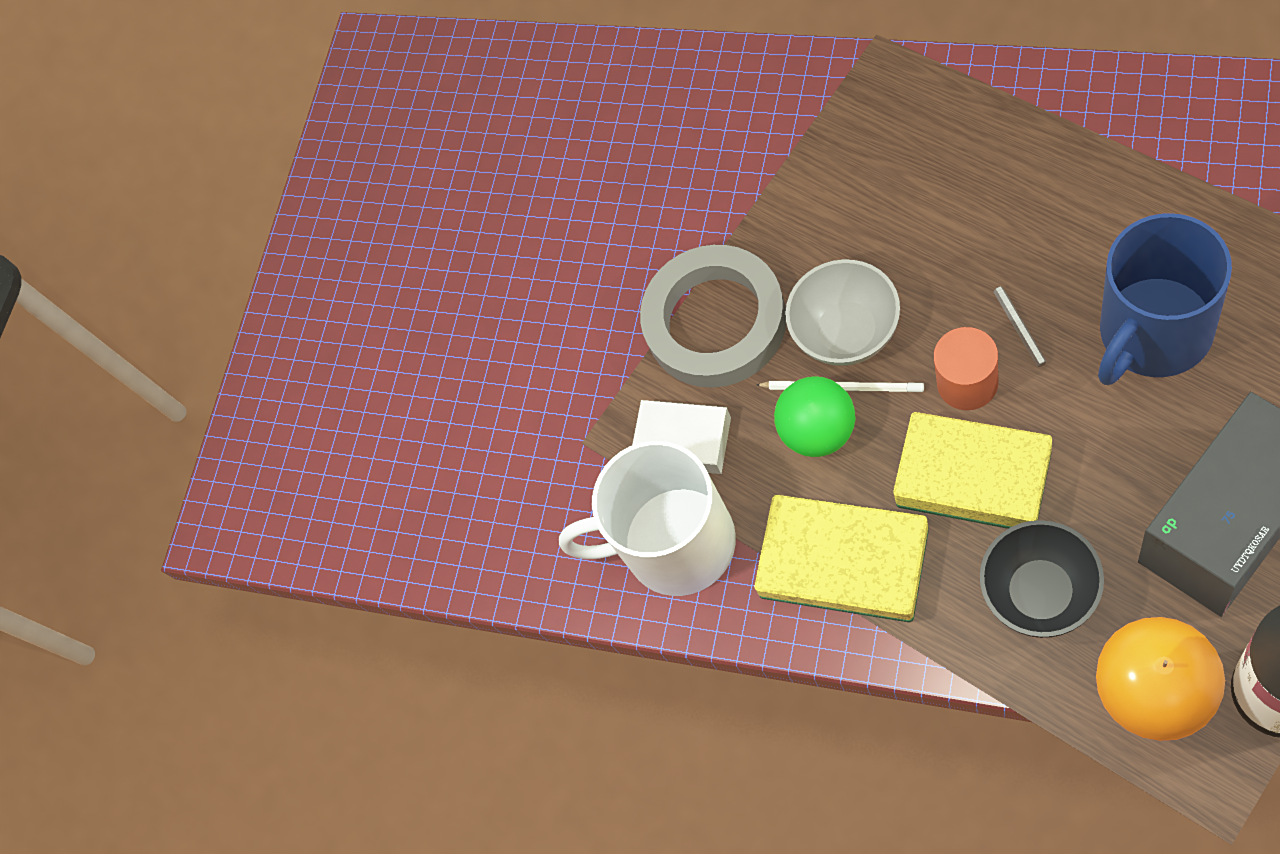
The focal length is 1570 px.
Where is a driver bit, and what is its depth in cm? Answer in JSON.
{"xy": [1020, 327], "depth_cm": 118.8}
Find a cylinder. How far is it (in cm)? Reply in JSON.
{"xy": [966, 368], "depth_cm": 114.0}
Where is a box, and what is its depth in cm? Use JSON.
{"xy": [686, 429], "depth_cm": 120.1}
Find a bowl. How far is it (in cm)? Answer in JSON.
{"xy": [843, 312], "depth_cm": 122.8}
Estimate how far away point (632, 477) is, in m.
1.156
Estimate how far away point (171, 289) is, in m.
2.451
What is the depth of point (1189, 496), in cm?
104.5
